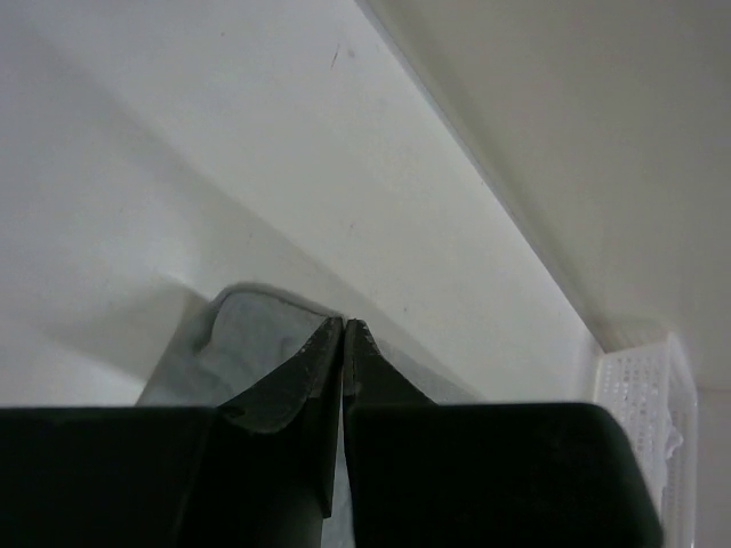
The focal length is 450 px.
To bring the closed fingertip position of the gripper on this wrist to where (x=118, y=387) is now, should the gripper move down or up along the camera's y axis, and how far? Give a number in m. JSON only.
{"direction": "down", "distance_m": 0.039}

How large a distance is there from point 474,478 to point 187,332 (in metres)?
0.25

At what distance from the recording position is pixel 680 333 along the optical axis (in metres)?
0.68

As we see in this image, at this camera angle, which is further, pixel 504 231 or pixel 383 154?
pixel 504 231

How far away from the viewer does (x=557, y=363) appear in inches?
24.27

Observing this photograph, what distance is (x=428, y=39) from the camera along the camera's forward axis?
41.9cm

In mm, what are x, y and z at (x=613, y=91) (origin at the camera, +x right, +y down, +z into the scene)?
(230, -169, 395)

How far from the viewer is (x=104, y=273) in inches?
9.06

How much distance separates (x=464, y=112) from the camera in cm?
47.2

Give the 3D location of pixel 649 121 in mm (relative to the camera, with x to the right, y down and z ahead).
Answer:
(269, -146, 405)

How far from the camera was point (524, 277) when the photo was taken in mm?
560

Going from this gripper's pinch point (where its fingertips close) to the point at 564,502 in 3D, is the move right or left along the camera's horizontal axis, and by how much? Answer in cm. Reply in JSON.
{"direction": "right", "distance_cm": 1.9}

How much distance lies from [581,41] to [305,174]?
26.0cm

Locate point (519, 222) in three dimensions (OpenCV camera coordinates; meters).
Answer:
(0.204, -0.074, 0.560)

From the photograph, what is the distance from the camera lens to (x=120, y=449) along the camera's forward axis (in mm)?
32

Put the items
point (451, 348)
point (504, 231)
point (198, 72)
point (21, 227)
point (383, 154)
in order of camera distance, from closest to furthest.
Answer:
point (21, 227) → point (198, 72) → point (383, 154) → point (451, 348) → point (504, 231)

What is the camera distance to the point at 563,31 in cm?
36.8

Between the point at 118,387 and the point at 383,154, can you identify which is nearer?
the point at 118,387

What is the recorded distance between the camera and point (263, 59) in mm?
306

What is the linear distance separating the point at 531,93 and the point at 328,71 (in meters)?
0.21

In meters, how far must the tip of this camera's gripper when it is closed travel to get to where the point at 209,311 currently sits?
0.15

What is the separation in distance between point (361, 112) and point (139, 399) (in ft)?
0.89

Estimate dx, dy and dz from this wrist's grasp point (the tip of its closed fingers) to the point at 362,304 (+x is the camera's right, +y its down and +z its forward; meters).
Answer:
(0.009, 0.003, 0.209)

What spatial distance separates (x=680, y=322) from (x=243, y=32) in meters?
0.70

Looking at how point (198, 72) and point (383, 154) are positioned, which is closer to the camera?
point (198, 72)

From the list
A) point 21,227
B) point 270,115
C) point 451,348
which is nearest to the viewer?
point 21,227

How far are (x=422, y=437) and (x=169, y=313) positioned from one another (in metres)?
0.25
